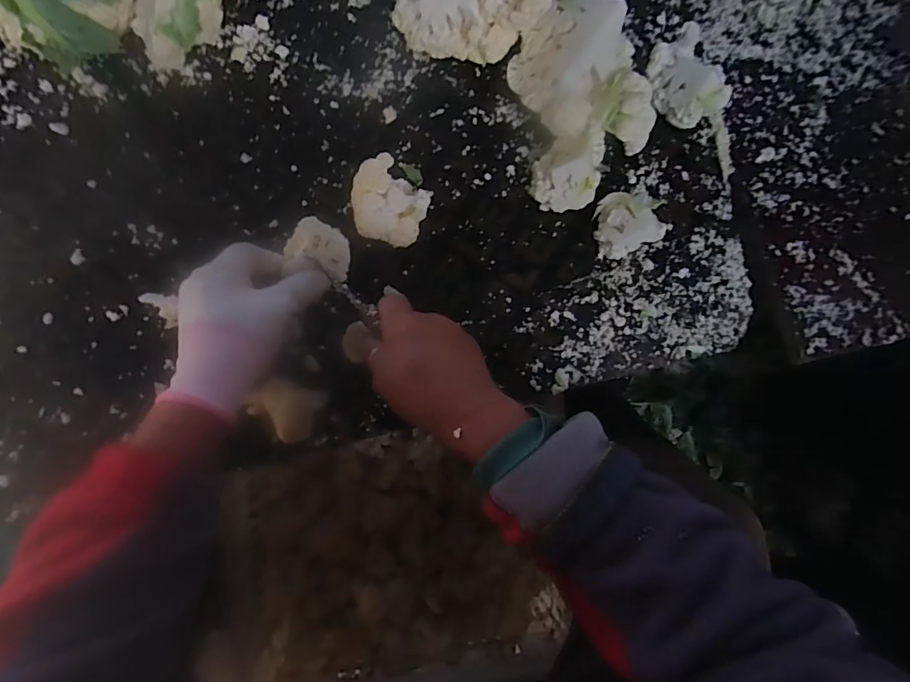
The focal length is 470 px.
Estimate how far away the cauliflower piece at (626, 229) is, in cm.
41.3
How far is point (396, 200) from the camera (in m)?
0.360
